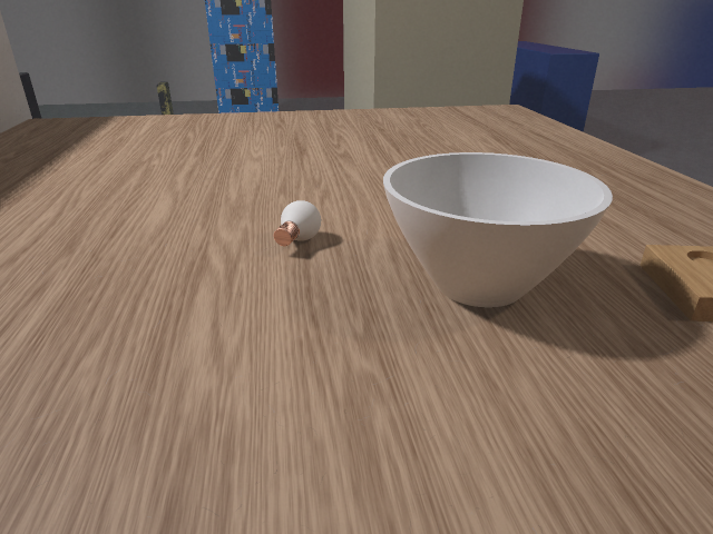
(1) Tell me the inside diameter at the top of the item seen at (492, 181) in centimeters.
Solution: 14.2 cm
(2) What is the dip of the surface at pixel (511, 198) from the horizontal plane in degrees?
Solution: 64°
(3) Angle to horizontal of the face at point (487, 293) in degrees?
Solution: 57°
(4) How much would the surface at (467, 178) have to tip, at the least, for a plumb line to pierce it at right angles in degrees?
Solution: 67°
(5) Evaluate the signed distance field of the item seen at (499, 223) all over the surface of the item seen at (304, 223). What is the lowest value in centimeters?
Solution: 8.9 cm
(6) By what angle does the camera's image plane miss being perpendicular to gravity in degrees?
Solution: 62°
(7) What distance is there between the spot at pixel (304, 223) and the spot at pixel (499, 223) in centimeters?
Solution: 19.7 cm
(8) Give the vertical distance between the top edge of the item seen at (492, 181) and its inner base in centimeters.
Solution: 7.9 cm
